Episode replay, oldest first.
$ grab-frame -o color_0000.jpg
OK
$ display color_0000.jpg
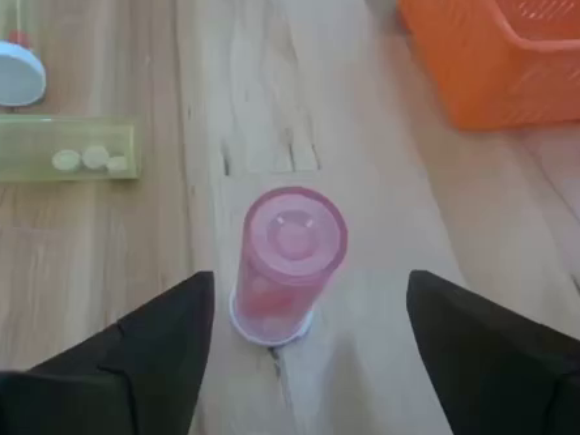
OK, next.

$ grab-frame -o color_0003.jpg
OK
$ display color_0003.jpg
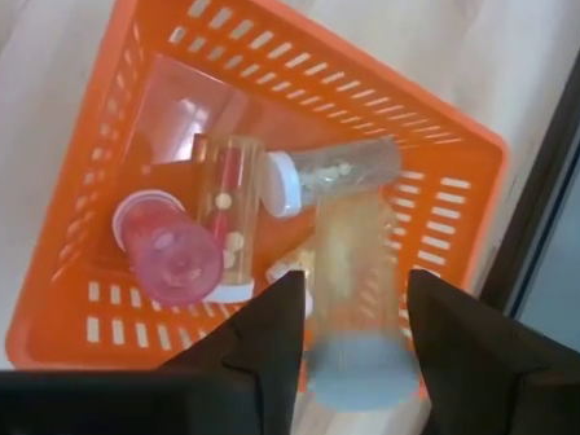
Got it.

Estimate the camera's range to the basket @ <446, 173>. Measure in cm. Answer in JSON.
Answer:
{"result_cm": 18.2}
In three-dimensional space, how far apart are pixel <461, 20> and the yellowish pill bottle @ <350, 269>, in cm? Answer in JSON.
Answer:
{"result_cm": 18.1}
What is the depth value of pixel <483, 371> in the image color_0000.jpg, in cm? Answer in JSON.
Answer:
{"result_cm": 7.6}
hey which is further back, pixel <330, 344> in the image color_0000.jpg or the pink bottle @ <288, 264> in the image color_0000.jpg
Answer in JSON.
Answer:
{"result": "pixel <330, 344> in the image color_0000.jpg"}
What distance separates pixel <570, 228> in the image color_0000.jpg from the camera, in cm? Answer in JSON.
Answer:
{"result_cm": 17.6}
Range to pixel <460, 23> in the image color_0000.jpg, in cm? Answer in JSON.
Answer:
{"result_cm": 16.2}
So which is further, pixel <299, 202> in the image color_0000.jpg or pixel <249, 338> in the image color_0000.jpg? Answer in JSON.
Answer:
{"result": "pixel <249, 338> in the image color_0000.jpg"}
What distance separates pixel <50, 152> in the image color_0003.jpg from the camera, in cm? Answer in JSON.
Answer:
{"result_cm": 15.1}
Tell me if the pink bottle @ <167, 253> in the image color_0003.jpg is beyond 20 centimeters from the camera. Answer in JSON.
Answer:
{"result": false}
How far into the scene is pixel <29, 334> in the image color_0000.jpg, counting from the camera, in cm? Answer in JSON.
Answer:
{"result_cm": 12.9}
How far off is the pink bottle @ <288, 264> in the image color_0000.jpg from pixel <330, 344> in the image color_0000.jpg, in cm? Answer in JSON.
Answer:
{"result_cm": 6.0}
